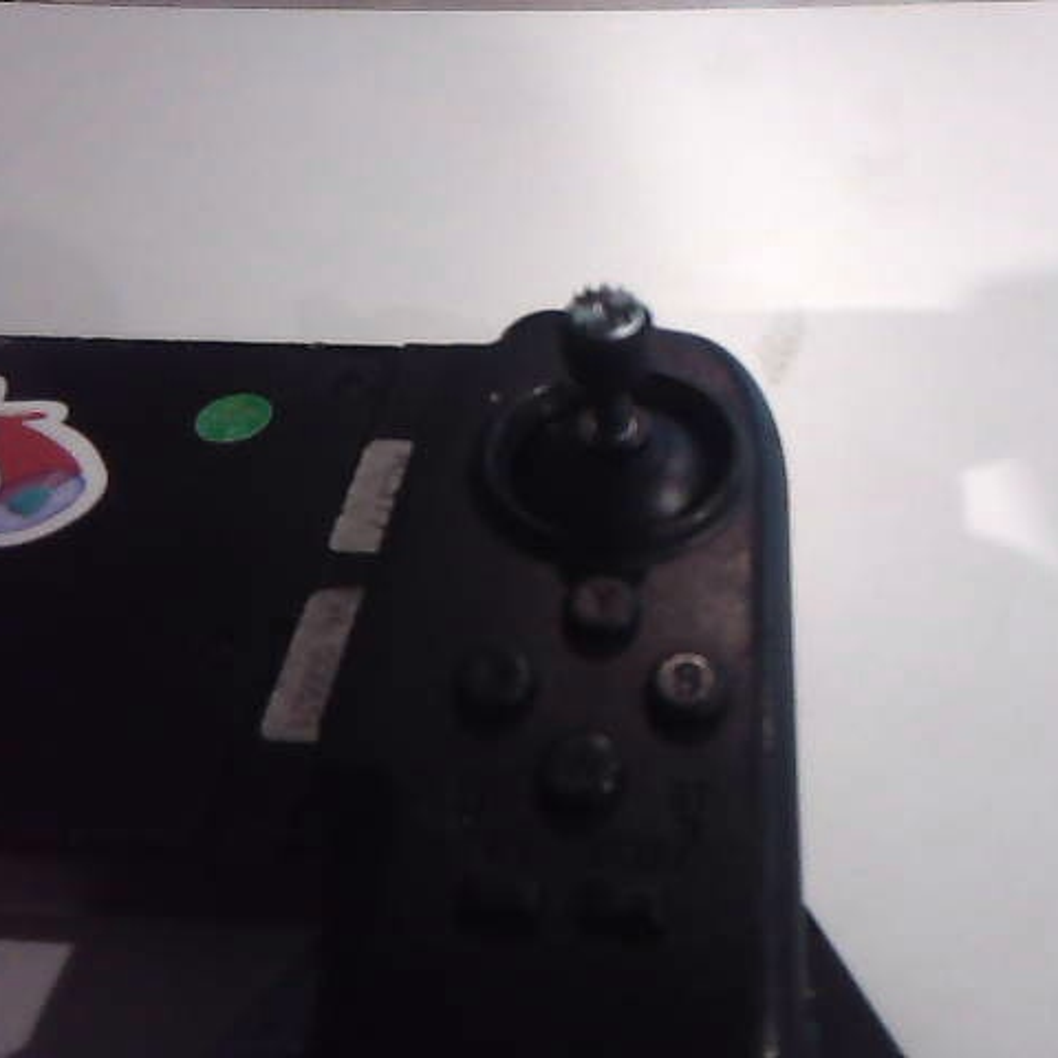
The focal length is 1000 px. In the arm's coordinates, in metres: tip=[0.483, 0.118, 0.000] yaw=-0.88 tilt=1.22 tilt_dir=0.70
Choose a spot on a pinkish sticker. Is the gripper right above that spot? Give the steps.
Pinkish sticker: pixel (27, 474)
Where the gripper would land: (575, 916)
Error right in the picture ~ -0.077 m
Error up in the picture ~ 0.056 m
Picture right, in the arm's axes = (cos(yaw), sin(yaw)) = (cos(-0.88), sin(-0.88)) = (0.637, -0.771)
Picture up, in the arm's axes = (-sin(yaw), cos(yaw)) = (0.771, 0.637)
Move = error right * picture right + error up * picture up = -0.077 * (0.637, -0.771) + 0.056 * (0.771, 0.637) = (-0.006, 0.095) m
Target = tip + move = (0.483, 0.118) + (-0.006, 0.095) = (0.477, 0.213) m
Length of the move = sqrt((-0.006)**2 + 0.095**2) = 0.095 m
Lined up (within 0.02 m)? 0.095 >= 0.02, so no
